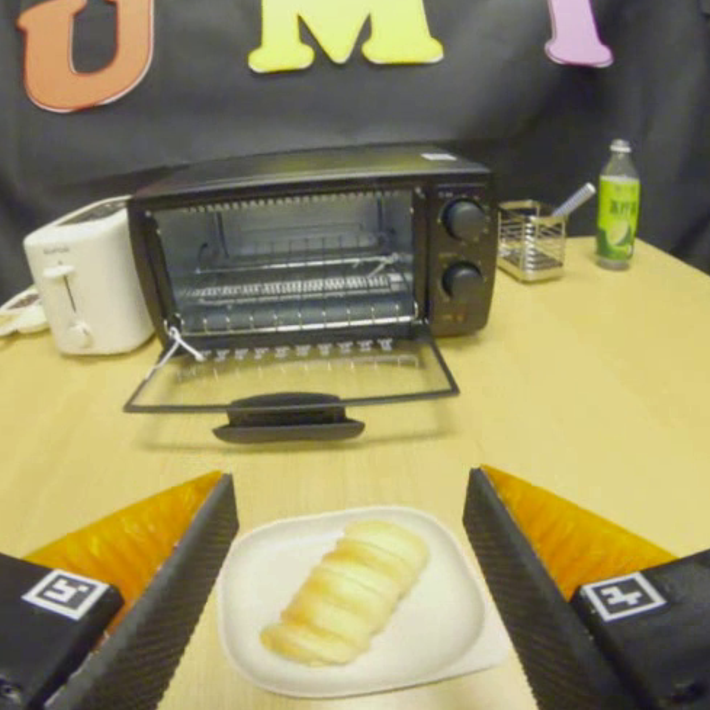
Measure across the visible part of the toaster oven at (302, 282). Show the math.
Real size ~ 33.3 cm
Endpoints: (145, 297), (495, 264)
Apparent size = sqrt((495 - 145)**2 + (297 - 264)**2) = 352 px
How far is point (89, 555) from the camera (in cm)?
8.1
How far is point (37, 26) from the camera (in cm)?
57.1
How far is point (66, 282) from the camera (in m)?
0.422
